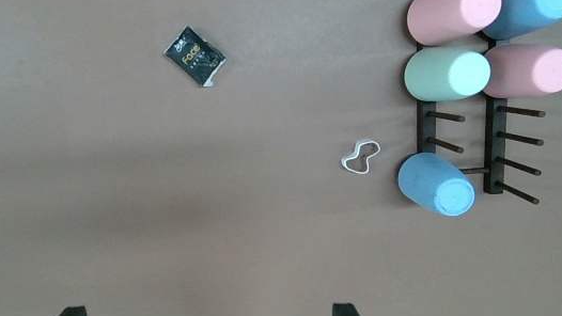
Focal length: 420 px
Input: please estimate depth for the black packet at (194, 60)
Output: Around 60.5 centimetres
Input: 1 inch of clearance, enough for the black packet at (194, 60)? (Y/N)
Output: N
